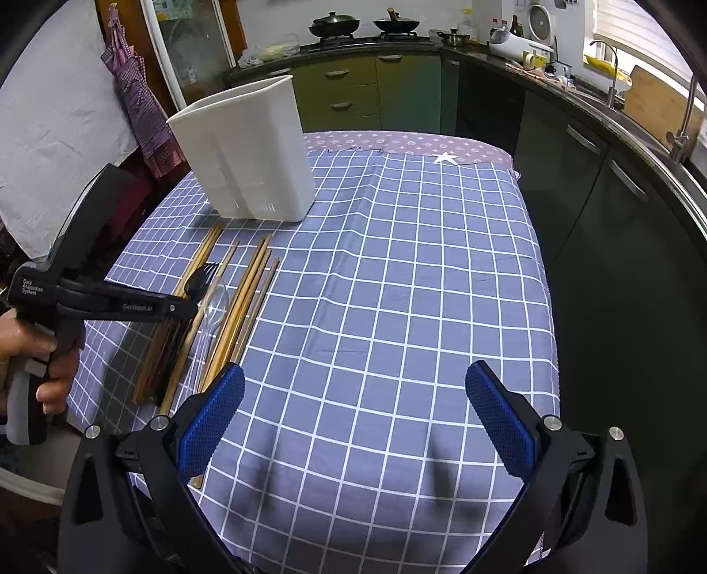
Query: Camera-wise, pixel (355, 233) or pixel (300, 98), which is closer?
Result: pixel (355, 233)
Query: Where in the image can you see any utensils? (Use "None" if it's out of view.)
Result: (229, 303)
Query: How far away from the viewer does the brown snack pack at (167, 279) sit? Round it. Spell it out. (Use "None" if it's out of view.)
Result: None
